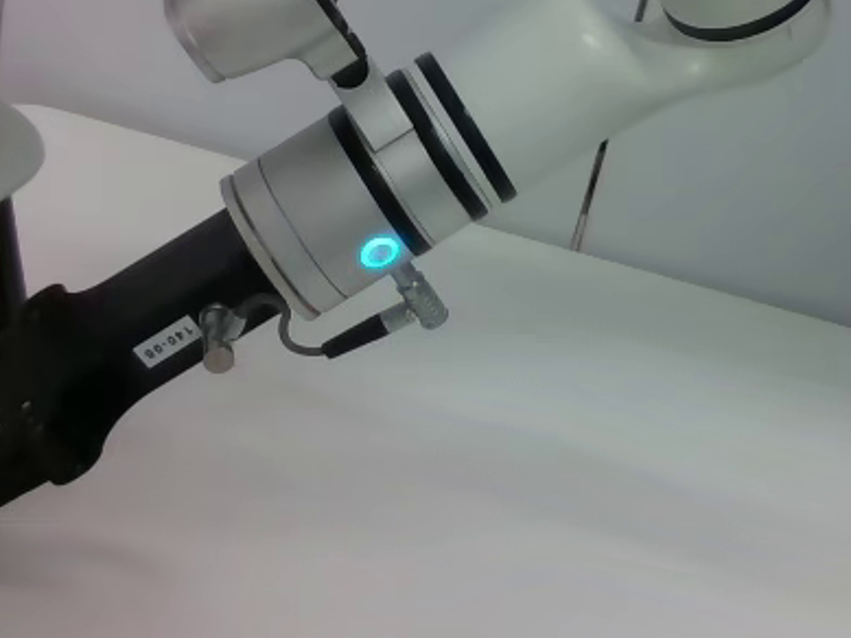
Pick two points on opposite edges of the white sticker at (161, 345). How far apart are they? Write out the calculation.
Real size ≈ 2.0 cm
Endpoints: (140, 359), (196, 324)
Apparent size = √((196 - 140)² + (359 - 324)²) = 66 px
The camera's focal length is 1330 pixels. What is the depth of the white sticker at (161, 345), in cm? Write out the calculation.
Depth = focal length · real size / apparent size = 1330 · 2.0 / 66 = 40.3 cm
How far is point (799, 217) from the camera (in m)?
0.81
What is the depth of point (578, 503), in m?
0.55
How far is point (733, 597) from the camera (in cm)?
51.8
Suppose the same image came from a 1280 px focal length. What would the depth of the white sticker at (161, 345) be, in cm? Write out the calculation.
Depth = focal length · real size / apparent size = 1280 · 2.0 / 66 = 38.8 cm
